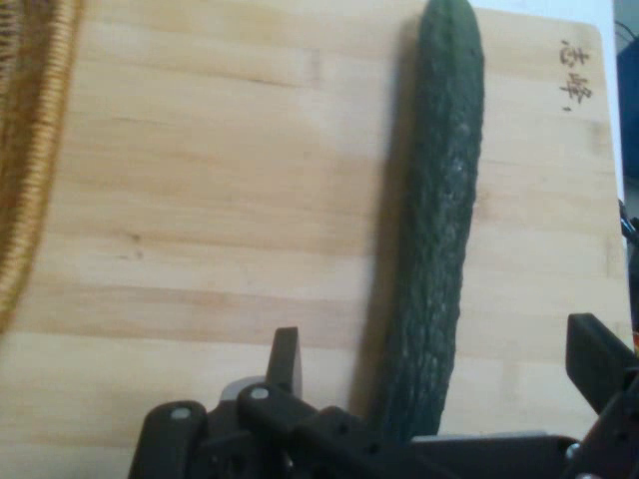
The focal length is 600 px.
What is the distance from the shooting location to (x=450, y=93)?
312 millimetres

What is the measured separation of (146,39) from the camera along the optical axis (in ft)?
1.07

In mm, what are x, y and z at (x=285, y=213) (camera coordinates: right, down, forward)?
(-18, -13, 312)

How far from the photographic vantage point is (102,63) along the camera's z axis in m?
0.32

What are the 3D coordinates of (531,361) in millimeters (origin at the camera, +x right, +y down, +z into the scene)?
(108, 63, 312)

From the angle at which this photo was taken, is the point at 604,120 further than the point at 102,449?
Yes

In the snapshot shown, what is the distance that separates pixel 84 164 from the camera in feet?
0.99

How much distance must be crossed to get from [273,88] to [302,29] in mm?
42

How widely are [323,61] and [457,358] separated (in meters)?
0.18

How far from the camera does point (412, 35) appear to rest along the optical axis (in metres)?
0.35

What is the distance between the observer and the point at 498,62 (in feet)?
1.18

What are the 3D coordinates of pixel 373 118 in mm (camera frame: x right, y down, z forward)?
(30, -67, 336)

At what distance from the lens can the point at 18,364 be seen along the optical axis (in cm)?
27.3

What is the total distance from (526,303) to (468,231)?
0.05 m

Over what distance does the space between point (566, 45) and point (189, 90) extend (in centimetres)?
22.8

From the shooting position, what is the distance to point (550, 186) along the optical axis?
0.34 m

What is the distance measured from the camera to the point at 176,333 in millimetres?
287

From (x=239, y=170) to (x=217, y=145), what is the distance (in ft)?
0.06
